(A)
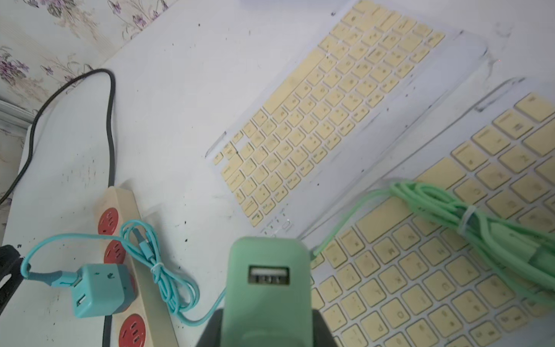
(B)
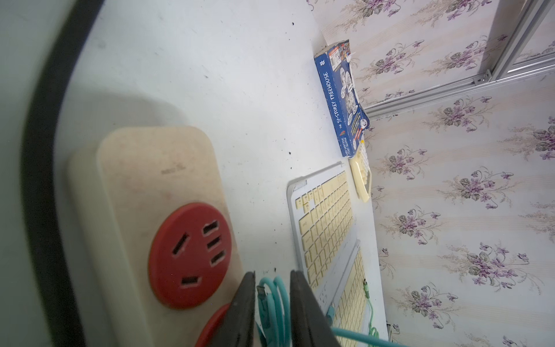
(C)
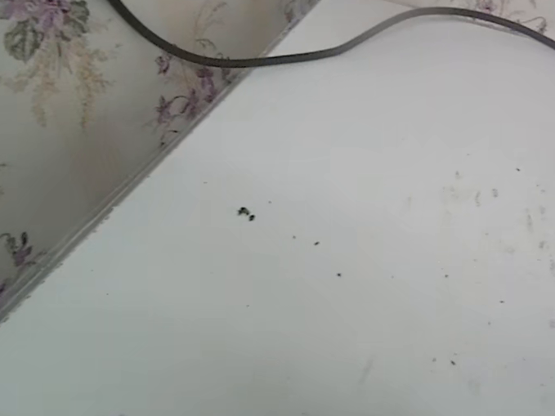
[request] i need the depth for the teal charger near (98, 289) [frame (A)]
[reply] approximately 23.0 cm
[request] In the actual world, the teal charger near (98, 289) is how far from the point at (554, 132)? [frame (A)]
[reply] approximately 37.9 cm
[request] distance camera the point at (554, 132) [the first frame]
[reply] approximately 18.5 cm
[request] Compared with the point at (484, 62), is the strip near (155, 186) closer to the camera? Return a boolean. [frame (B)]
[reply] true
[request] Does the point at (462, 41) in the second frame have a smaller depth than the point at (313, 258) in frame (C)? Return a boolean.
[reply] false
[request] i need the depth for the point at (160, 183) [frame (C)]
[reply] approximately 40.8 cm
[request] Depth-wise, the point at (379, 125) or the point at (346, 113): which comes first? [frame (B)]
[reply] the point at (346, 113)
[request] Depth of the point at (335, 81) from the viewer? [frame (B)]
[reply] approximately 35.4 cm
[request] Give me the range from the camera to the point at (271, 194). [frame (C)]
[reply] approximately 39.1 cm
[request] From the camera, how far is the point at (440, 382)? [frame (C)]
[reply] approximately 28.9 cm
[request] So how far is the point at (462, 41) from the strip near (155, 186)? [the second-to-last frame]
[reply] approximately 79.6 cm
